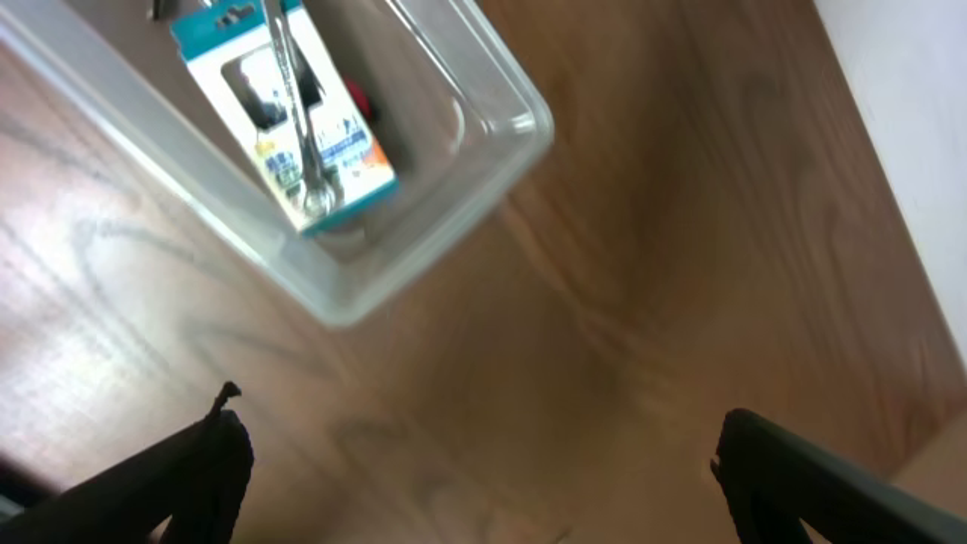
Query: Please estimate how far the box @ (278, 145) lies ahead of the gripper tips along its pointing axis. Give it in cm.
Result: approximately 24.3 cm
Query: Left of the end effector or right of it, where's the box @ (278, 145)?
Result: left
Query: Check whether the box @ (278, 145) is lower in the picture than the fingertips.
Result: no
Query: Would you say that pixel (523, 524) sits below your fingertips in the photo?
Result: yes
